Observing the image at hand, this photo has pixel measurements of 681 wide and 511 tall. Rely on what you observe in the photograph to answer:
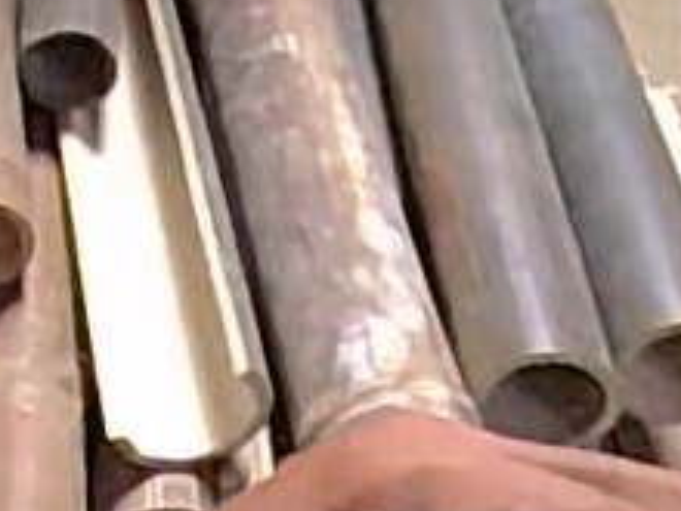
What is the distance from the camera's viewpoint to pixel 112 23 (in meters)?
1.123

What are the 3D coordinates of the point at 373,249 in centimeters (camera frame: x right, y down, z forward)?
(1.6, -0.3, 93.5)

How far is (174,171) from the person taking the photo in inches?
41.71

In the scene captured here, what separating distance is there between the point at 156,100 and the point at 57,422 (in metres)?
0.218

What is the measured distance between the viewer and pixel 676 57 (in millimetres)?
1508

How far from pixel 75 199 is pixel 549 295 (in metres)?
0.284

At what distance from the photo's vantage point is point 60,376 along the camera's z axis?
956mm

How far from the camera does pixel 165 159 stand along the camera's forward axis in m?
1.060

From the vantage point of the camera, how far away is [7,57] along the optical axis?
1.075m

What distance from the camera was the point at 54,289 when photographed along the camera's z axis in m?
0.974

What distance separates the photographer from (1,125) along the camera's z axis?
3.263ft

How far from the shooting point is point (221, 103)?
3.473 ft

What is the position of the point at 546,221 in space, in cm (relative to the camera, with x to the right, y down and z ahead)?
(10.8, -1.8, 99.7)

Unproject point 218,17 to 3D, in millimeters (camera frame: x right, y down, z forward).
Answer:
(-72, -141, 1108)
